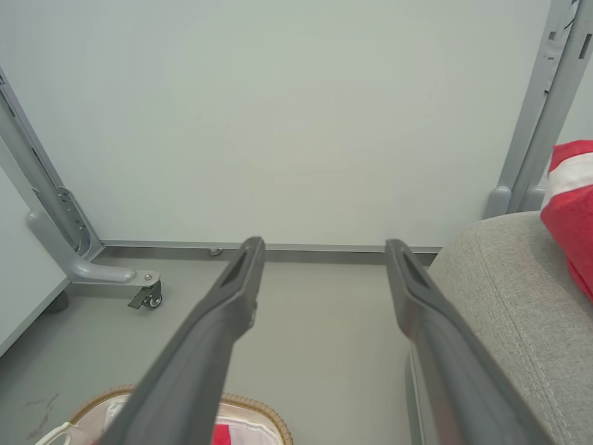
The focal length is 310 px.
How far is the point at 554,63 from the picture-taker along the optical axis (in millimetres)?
444

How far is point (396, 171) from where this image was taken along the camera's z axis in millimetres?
584

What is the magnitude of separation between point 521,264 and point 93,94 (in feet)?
2.392

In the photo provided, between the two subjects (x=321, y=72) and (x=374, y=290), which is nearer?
(x=321, y=72)

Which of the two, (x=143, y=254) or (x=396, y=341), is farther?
(x=143, y=254)

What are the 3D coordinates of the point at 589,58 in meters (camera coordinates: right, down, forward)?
(0.457, -0.257, 0.426)

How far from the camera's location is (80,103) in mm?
597

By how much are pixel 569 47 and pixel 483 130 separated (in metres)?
0.166

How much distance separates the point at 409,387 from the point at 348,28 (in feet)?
1.960

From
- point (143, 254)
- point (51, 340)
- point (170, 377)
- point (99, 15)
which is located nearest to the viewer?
point (170, 377)

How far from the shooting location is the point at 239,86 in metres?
0.535

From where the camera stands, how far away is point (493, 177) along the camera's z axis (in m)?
0.560

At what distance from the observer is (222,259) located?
830 millimetres

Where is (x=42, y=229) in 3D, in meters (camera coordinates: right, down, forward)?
(-0.515, 0.015, 0.625)

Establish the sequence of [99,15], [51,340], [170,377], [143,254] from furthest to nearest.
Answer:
[143,254] > [51,340] > [99,15] > [170,377]

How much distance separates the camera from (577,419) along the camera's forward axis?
16.8 cm

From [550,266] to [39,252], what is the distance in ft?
2.781

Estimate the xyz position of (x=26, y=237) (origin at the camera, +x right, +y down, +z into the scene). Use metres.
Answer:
(-0.535, 0.029, 0.610)

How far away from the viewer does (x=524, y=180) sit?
55.1 centimetres

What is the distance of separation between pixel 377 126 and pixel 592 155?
0.351 m

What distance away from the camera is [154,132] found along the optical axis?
611 mm

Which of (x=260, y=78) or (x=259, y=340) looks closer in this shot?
(x=260, y=78)

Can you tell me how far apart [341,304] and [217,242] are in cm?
33.9
